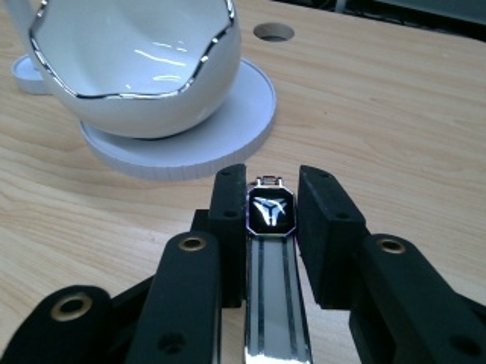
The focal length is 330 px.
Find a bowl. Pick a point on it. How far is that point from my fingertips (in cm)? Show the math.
Where the fingertips would meet: at (271, 201), depth ≈ 11.2 cm
Bowl: at (137, 56), depth ≈ 27.3 cm
Forward = object depth - fingertip depth = 27.3 - 11.2 = 16.1 cm
Right of the fingertips ≈ -9.9 cm
Down from the fingertips ≈ -11.0 cm
Total distance = sqrt(forward^2 + right^2 + down^2) = sqrt(16.1^2 + (-9.9)^2 + (-11.0)^2) = 21.9 cm
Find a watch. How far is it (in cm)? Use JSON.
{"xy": [275, 316], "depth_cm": 7.4}
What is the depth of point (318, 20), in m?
0.42
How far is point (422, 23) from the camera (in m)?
1.73
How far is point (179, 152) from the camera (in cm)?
24.3
